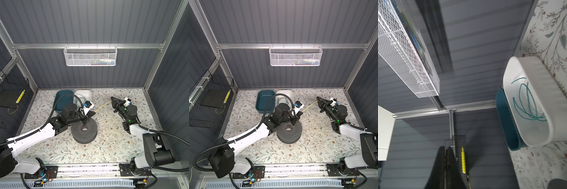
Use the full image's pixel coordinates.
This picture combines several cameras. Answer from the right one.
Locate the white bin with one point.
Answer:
(549, 94)

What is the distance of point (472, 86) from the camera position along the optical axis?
2.361 ft

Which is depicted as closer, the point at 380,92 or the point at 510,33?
the point at 510,33

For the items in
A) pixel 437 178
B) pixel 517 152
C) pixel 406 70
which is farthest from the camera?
pixel 517 152

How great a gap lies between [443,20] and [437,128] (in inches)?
29.32

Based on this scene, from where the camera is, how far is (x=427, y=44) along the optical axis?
39.5cm

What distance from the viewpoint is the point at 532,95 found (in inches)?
16.61

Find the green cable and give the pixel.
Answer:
(527,101)

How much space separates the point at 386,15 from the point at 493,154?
873 mm

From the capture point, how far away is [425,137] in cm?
81.6

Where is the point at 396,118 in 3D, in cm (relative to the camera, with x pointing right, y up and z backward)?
(-71.7, -21.7, -87.2)

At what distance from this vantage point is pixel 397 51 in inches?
9.84

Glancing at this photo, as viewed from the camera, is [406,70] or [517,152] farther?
[517,152]

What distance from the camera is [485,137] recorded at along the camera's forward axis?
0.840 m

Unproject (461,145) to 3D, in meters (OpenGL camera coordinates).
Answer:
(-0.085, -0.351, -0.790)

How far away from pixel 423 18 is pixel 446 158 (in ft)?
1.302

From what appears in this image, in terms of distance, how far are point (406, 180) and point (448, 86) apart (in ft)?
2.302

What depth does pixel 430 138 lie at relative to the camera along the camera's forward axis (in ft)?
2.673

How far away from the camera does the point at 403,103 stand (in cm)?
74.8
